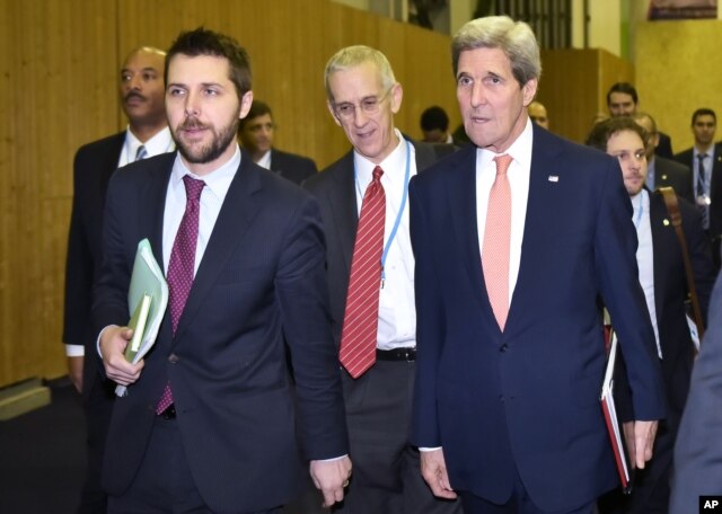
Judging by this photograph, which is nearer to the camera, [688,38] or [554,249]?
[554,249]

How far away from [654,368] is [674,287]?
1.76 m

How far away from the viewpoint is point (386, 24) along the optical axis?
1586 cm

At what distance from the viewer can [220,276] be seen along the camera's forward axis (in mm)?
3176

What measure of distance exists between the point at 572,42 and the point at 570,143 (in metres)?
20.5

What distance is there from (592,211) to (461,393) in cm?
64

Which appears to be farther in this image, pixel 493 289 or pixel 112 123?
pixel 112 123

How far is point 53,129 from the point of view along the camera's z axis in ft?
29.3

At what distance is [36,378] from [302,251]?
19.7 feet

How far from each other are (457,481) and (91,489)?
2081 mm

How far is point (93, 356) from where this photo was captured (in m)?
4.70

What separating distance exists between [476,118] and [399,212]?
0.90m

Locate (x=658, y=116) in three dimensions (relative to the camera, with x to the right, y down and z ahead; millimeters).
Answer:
(6136, -2899, 25156)

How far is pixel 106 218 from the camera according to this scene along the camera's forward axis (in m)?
3.44

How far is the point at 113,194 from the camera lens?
341 cm

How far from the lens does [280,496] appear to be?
3.25 m

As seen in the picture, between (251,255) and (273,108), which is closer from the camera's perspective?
(251,255)

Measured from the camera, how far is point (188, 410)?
3.16m

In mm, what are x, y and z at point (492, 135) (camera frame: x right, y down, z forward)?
(374, -345, 3471)

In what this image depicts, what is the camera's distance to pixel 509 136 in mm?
3525

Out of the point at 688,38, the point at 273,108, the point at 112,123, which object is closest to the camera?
the point at 112,123

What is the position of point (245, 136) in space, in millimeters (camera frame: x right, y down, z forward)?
(-832, -865, 8773)

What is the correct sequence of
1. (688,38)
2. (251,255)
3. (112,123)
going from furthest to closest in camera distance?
(688,38), (112,123), (251,255)
